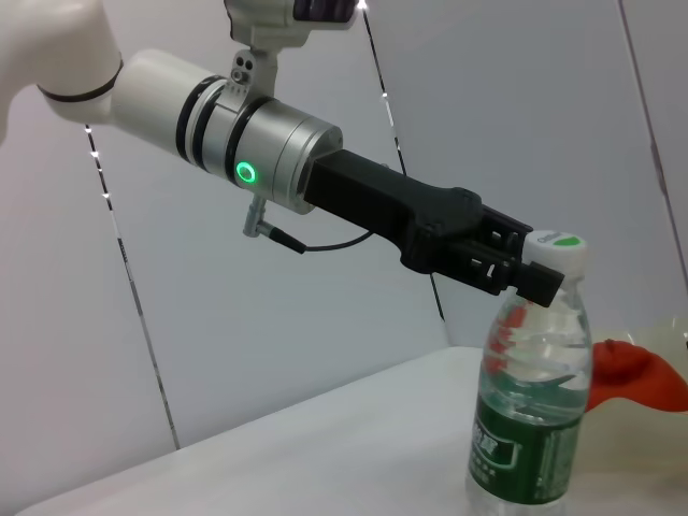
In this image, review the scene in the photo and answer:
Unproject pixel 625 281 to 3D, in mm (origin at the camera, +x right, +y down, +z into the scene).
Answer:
(274, 22, 657)

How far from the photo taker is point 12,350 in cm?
73.7

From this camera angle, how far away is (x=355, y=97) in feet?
2.992

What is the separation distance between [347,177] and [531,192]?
428 millimetres

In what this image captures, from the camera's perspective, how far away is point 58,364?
0.755m

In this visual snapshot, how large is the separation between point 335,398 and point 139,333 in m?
0.254

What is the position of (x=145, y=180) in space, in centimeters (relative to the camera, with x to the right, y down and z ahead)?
(-25.1, -9.7, 79.9)

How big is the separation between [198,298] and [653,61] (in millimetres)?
561

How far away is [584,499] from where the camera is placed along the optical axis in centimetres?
41.5

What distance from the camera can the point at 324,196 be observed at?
1.213 feet

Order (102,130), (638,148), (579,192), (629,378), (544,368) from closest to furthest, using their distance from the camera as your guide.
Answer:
(544,368) → (629,378) → (638,148) → (579,192) → (102,130)

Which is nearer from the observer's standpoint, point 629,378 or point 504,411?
point 504,411

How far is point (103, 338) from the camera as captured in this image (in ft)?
2.541

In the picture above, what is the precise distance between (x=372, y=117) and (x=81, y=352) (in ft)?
1.602

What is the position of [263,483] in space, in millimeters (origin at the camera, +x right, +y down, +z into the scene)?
(-79, 202, 591)

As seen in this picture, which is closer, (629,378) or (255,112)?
(255,112)

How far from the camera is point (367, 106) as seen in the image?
3.011 ft

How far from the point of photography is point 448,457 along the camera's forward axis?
53.7cm

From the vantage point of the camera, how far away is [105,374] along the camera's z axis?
0.774 metres

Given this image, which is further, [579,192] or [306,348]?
[306,348]

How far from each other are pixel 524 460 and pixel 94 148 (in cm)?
62.7

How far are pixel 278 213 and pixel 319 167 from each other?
1.654 ft

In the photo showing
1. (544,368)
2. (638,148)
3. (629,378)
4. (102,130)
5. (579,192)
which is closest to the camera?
(544,368)
